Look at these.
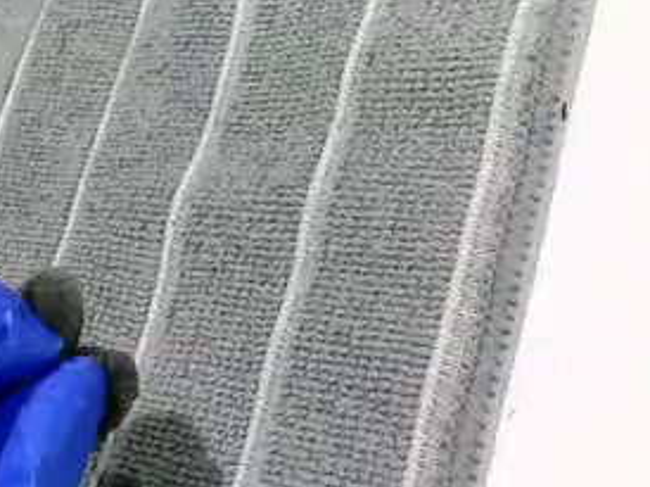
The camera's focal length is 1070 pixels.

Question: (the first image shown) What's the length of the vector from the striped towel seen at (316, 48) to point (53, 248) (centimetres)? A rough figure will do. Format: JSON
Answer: {"estimate_cm": 5}

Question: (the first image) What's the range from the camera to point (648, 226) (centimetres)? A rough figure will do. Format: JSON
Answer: {"estimate_cm": 13}

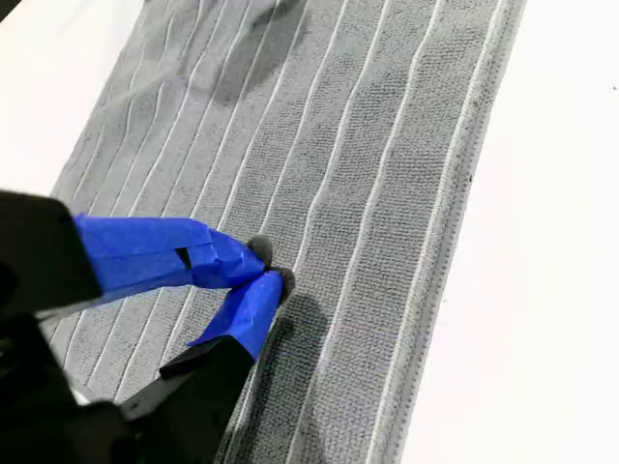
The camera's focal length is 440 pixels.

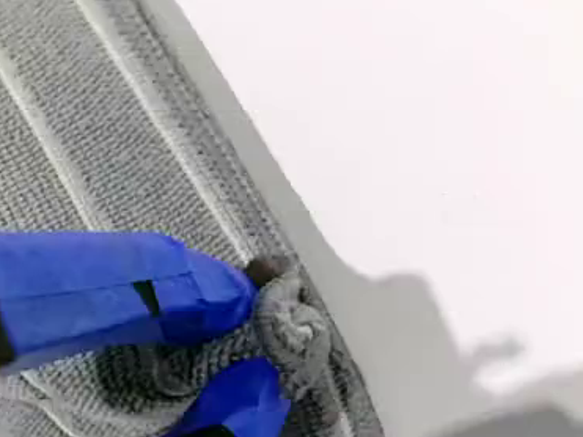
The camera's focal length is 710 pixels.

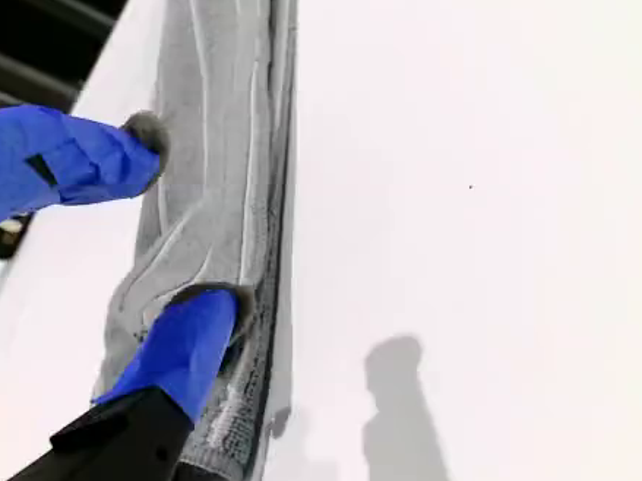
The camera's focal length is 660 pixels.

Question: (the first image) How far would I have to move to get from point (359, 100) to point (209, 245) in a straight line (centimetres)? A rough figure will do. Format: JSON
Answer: {"estimate_cm": 3}

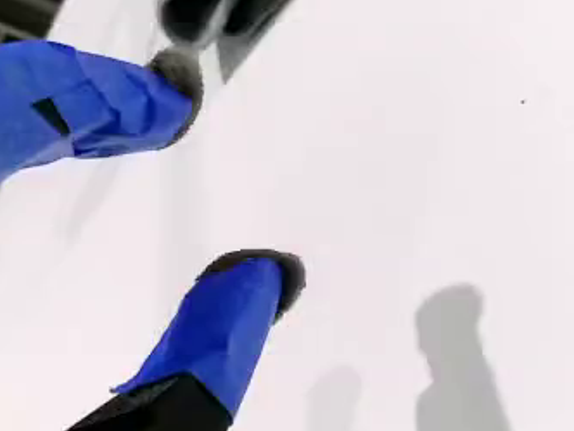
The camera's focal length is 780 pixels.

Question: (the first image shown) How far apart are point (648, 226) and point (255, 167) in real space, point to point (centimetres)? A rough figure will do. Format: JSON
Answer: {"estimate_cm": 6}

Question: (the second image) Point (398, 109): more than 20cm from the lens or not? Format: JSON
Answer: {"estimate": false}

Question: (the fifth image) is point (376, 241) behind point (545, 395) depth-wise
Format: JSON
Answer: {"estimate": true}

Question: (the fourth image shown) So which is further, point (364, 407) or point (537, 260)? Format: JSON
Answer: {"estimate": "point (364, 407)"}

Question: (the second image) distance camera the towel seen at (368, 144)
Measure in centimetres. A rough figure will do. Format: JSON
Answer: {"estimate_cm": 15}

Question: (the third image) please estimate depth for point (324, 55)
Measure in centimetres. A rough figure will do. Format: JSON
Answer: {"estimate_cm": 15}

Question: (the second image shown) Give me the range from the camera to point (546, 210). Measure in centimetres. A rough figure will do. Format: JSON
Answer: {"estimate_cm": 12}

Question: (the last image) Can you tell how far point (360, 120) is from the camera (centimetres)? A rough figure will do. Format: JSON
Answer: {"estimate_cm": 22}

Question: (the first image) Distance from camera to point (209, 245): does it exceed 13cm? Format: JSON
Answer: {"estimate": true}

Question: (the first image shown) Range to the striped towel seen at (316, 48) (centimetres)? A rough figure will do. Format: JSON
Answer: {"estimate_cm": 17}

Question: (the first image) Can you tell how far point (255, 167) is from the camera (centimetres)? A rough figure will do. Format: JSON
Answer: {"estimate_cm": 16}

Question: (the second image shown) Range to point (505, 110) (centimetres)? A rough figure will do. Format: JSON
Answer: {"estimate_cm": 14}

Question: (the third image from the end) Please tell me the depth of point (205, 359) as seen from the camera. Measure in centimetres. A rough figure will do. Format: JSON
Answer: {"estimate_cm": 14}

